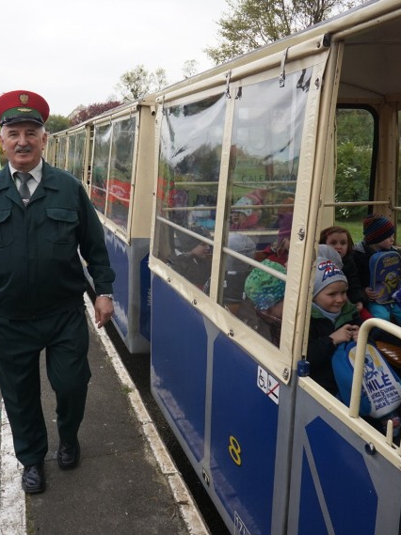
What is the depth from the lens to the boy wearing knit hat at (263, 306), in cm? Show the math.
Edge pixels: (267, 258), (259, 333)
Physical size across the view ≈ 31.2 cm
Size in the image = √((267 − 259)² + (333 − 258)²) = 75 px
Focal length ≈ 540 px
Depth = focal length × physical size ÷ size in the image = 540 × 31.2 ÷ 75 = 224.6 cm
